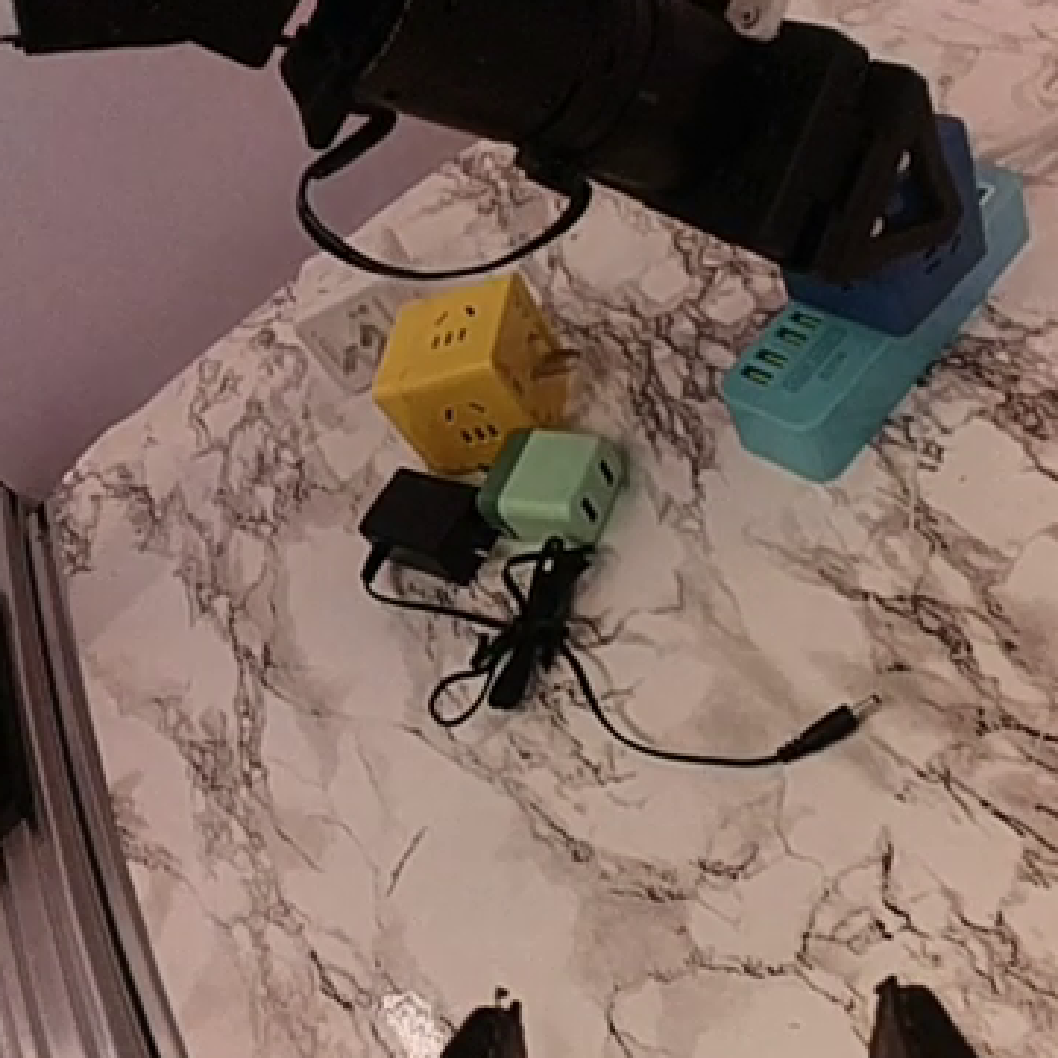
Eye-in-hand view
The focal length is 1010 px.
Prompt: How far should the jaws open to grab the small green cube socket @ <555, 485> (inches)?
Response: 2.1 in

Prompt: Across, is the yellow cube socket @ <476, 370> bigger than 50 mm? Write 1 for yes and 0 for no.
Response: 1

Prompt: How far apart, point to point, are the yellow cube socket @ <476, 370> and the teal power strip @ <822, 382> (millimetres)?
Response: 134 mm

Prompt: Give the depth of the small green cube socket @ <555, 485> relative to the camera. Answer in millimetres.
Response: 379 mm

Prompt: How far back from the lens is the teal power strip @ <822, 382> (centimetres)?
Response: 35.6 cm

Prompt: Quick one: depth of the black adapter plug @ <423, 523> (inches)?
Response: 15.6 in

